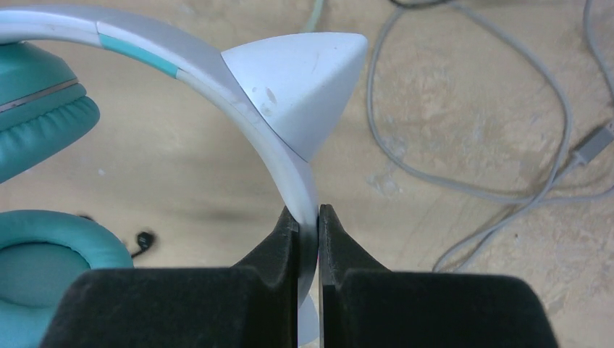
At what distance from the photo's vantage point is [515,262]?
0.984 feet

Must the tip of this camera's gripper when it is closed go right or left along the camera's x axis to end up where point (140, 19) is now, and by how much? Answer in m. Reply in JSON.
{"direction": "left", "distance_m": 0.052}

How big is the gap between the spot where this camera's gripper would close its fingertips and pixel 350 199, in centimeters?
15.4

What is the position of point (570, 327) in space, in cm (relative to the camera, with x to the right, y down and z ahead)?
(25.2, 14.4, 30.3)

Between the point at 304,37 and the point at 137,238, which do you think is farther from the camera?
the point at 137,238

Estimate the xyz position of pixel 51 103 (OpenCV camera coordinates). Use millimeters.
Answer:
(-90, -26, 107)

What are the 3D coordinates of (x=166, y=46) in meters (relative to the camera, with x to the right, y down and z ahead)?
(-0.043, -0.039, 0.092)

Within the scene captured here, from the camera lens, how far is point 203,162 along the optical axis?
299 mm

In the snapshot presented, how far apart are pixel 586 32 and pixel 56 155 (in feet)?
1.677

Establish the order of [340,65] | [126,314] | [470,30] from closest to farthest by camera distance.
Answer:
[126,314] < [340,65] < [470,30]

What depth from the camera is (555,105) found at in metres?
0.291

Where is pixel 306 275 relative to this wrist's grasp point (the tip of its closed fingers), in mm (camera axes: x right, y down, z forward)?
(0, 16, -47)

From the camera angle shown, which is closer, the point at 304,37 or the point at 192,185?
the point at 304,37

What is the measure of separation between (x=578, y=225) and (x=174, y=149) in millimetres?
392

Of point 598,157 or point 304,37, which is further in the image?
point 598,157

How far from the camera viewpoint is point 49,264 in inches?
6.08

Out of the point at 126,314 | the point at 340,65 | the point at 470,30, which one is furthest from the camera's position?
the point at 470,30

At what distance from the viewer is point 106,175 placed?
301 millimetres

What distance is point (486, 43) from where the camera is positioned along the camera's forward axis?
28.8cm

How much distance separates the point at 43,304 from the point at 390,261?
0.255 m

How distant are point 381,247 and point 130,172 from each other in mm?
252

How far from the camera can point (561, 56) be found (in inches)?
11.33

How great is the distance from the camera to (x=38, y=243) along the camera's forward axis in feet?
0.526

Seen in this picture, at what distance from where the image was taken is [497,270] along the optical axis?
0.987 feet

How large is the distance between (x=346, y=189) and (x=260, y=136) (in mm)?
204

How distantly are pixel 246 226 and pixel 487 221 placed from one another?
230 mm

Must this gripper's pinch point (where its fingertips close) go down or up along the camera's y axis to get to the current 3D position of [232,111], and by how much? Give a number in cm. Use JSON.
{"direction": "up", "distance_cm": 3.6}
